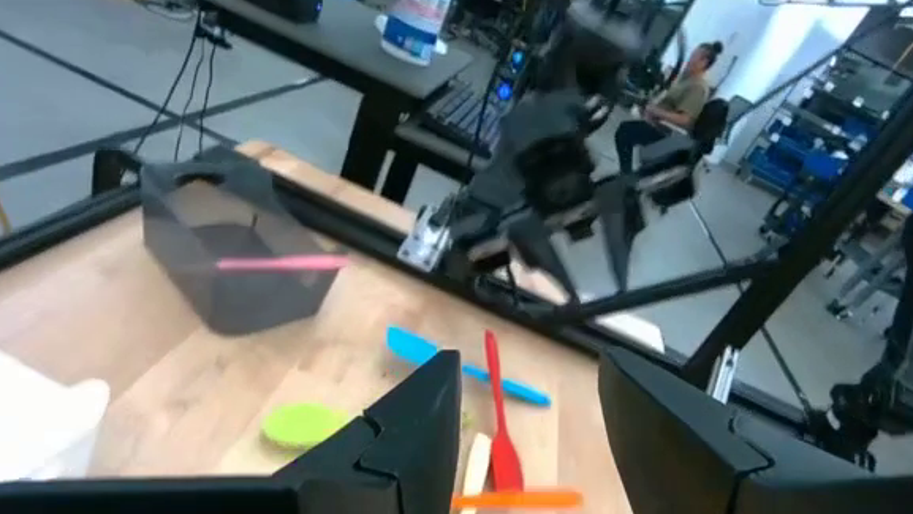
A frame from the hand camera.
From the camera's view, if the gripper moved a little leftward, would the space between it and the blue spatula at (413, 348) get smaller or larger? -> smaller
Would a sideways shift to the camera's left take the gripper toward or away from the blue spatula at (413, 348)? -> toward
